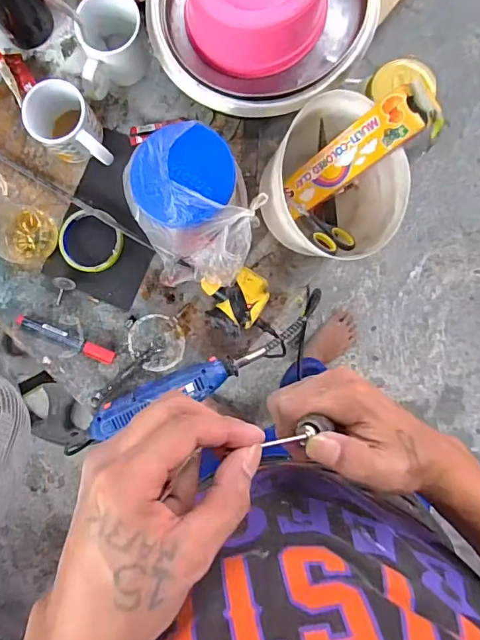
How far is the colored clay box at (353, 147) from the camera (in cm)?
50.8
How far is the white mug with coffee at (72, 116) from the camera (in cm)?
61.8
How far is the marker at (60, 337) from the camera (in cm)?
64.3
